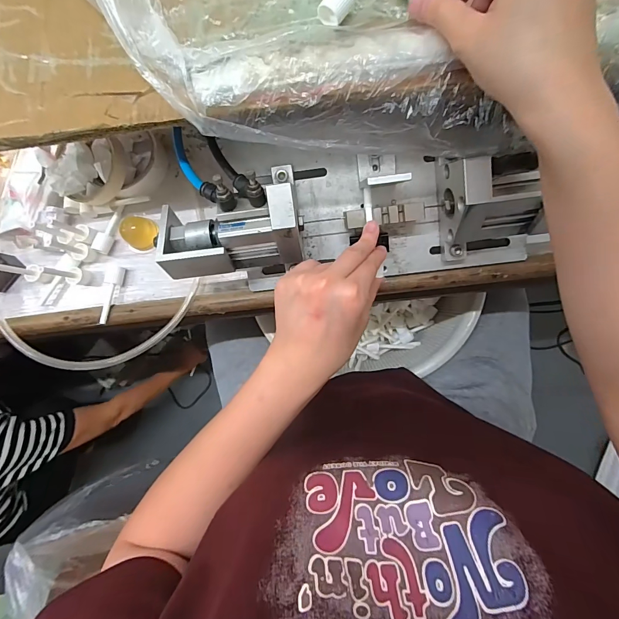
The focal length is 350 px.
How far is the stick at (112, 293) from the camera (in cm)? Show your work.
Opposite edges: (122, 267), (99, 324)
Physical size ≈ 6.8 cm
Apparent size = √((122 − 99)² + (324 − 267)²) = 61 px
Depth = focal length × physical size ÷ apparent size = 350 × 6.8 ÷ 61 = 39.0 cm
